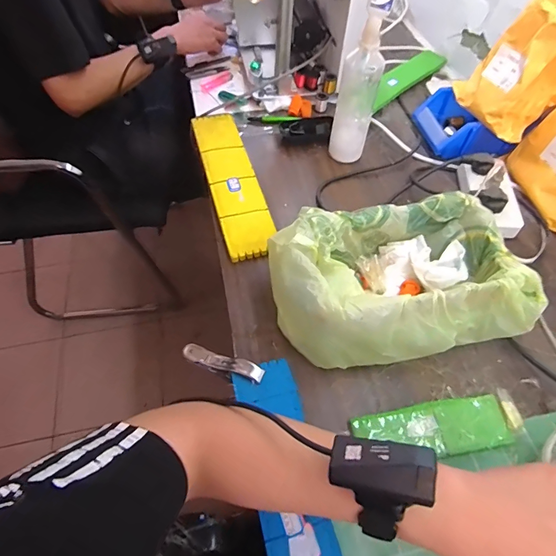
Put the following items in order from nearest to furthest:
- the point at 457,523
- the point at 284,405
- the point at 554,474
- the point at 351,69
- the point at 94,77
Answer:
the point at 457,523 < the point at 554,474 < the point at 284,405 < the point at 351,69 < the point at 94,77

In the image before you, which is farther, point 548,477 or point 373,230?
point 373,230

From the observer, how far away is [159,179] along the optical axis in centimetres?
92.5

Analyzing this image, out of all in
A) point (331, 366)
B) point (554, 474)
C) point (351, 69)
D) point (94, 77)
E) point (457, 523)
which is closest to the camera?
point (457, 523)

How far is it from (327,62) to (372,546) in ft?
2.67

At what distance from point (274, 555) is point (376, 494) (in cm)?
16.2

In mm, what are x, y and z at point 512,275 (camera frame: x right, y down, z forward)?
(269, -3, 428)

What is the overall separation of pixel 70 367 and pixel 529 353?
1227mm

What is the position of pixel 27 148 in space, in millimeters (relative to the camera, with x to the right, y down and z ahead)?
(-580, -299, 863)

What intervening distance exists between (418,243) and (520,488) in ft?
1.00

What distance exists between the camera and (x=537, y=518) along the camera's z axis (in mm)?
258

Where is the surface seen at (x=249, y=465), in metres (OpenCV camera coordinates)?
(-0.023, 0.149, 0.295)

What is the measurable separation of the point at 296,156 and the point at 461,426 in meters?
0.51

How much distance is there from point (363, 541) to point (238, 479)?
178 mm

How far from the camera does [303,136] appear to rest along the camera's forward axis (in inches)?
27.56

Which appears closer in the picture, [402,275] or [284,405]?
[284,405]

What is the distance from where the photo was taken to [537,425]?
17.14 inches

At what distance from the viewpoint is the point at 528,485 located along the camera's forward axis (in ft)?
0.89

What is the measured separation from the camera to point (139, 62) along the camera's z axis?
2.328 feet

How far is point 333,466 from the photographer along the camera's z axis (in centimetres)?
26.0

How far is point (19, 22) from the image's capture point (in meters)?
0.75

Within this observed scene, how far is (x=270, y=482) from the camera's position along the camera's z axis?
11.41 inches

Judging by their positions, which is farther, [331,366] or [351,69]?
[351,69]
